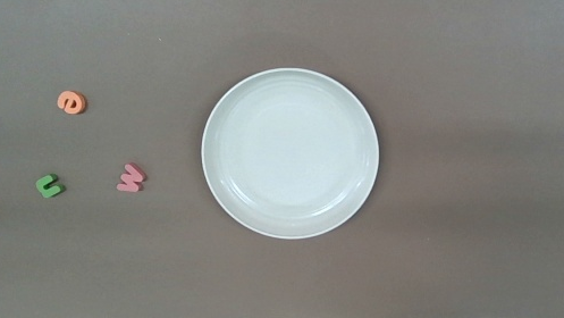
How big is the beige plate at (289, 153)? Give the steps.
Physical size ≈ 19.9 cm
Opposite edges: (201, 153), (379, 153)
Apparent size = 379 - 201 = 178 px
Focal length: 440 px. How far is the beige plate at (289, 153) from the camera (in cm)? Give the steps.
Depth = focal length · physical size / apparent size = 440 · 19.9 / 178 = 49.2 cm
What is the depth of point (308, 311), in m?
0.588
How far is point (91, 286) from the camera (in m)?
0.568
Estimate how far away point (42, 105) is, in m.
0.492
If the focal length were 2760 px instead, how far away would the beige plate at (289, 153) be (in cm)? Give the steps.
Depth = focal length · physical size / apparent size = 2760 · 19.9 / 178 = 308.6 cm
